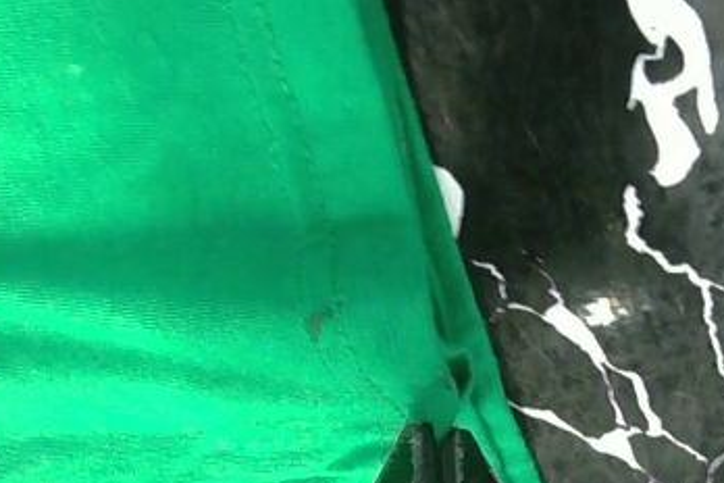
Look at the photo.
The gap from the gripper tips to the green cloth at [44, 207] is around 3.1 inches.
